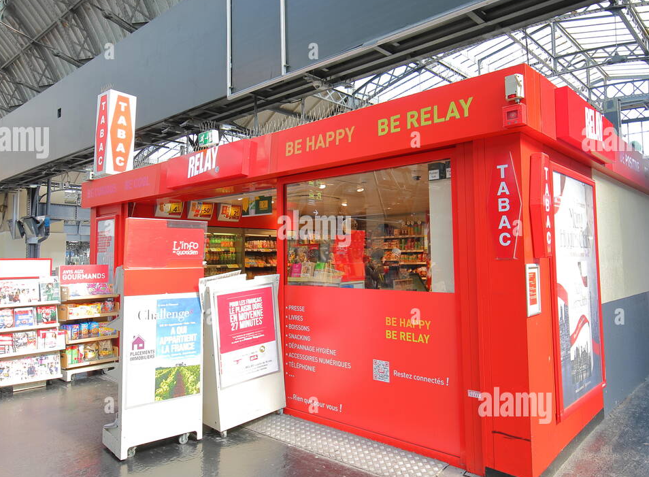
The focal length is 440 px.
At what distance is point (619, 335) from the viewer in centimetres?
507

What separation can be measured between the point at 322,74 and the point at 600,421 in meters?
5.00

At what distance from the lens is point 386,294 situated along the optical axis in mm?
4001

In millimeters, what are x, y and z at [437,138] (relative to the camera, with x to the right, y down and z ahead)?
(883, -780, 3525)

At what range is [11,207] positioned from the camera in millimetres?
18743

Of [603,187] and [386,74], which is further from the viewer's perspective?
[386,74]

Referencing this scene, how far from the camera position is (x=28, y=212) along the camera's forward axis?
49.8 feet

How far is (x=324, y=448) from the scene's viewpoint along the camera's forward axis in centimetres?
382

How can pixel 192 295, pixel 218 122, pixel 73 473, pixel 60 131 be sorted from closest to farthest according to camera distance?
pixel 73 473 → pixel 192 295 → pixel 218 122 → pixel 60 131

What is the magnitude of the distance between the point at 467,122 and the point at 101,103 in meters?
7.11

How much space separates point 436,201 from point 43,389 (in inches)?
227

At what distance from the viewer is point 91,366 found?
6.51 metres

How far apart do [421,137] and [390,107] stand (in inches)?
17.1

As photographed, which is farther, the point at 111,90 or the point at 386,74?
the point at 386,74

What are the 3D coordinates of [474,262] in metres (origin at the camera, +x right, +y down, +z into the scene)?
(1.17, 0.20, 3.45)

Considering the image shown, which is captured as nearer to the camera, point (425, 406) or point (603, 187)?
point (425, 406)

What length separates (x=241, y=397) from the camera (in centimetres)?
425

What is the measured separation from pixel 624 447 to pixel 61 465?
15.9ft

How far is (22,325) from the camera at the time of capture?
5.79 meters

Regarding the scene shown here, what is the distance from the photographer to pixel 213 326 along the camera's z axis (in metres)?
4.14

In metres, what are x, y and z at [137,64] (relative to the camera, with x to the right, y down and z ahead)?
(-3.80, -3.51, 9.02)

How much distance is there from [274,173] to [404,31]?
196cm

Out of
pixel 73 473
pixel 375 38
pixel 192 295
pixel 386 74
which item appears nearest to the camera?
pixel 73 473
